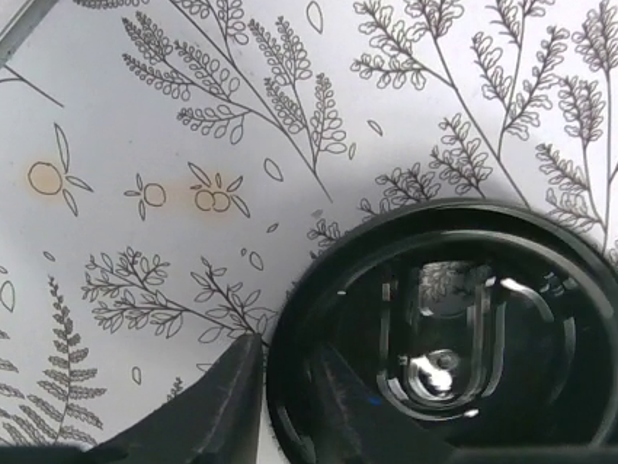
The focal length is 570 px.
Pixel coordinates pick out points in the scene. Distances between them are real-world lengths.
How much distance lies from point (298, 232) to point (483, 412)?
68mm

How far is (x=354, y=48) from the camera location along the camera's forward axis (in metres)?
0.141

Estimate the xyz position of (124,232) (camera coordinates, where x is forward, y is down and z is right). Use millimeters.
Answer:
(146, 0, -48)

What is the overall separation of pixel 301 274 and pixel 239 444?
0.227ft

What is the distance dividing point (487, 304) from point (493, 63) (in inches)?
2.34

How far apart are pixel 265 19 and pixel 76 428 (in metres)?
0.120

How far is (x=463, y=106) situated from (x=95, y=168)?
9.2cm

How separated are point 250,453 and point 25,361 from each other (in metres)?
0.081

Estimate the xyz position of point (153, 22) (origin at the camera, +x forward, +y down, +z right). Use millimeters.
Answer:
(138, -49, -37)

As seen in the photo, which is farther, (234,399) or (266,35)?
(266,35)

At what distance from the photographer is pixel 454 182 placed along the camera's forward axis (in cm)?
14.7

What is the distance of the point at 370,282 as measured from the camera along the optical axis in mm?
142

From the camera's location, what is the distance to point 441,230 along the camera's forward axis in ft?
0.435

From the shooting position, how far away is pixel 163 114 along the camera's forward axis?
14.1 centimetres

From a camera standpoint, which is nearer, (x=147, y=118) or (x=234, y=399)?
(x=234, y=399)

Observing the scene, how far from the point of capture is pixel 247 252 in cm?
14.8

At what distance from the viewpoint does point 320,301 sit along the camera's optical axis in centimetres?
13.5

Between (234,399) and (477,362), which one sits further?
(477,362)

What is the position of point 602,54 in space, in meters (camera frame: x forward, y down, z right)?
(0.143, -0.043, 0.071)

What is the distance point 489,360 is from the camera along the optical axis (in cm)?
14.8

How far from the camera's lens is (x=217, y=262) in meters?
0.148
